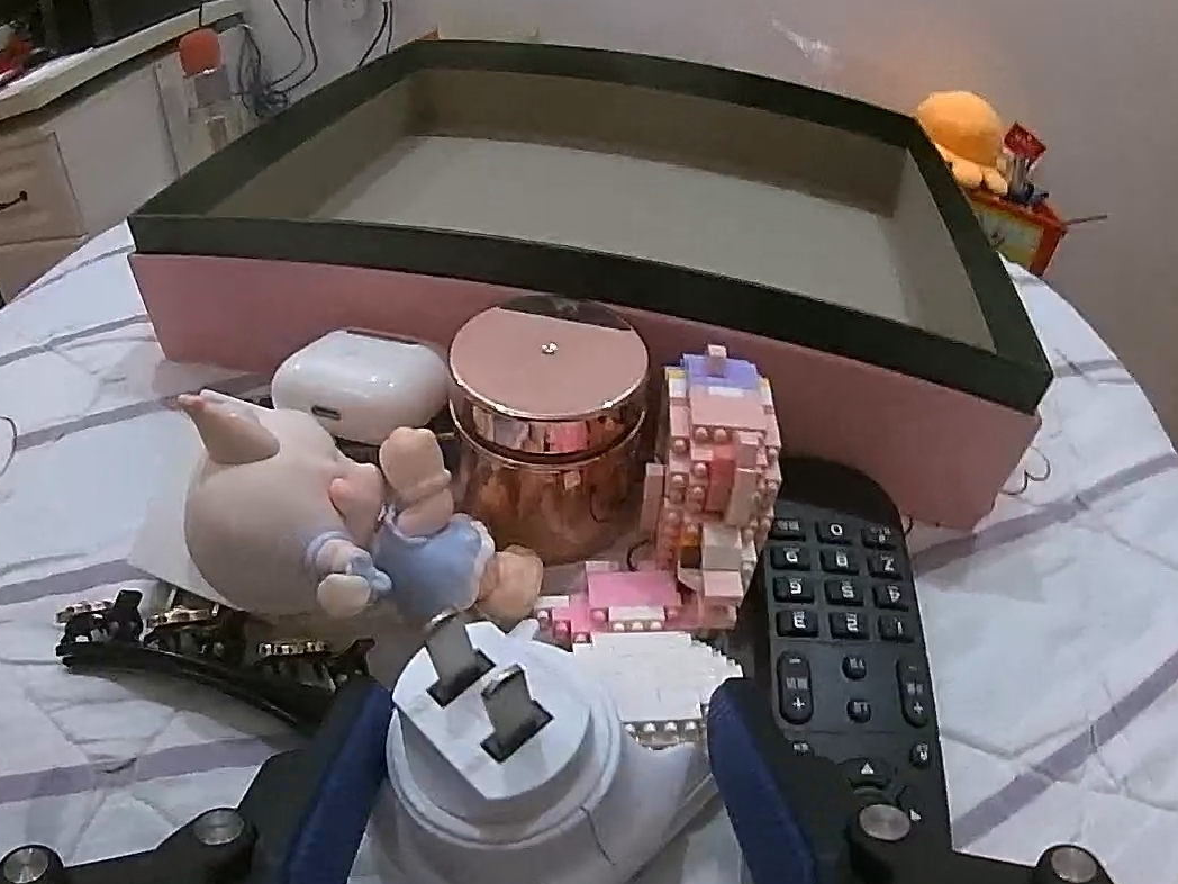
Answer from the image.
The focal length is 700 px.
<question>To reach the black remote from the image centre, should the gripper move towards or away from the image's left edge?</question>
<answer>away from</answer>
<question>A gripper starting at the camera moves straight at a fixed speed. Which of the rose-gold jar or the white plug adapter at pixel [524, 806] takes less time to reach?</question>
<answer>the white plug adapter</answer>
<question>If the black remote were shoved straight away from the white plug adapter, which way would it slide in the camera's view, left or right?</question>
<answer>right</answer>
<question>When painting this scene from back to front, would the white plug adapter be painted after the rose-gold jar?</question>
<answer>yes</answer>
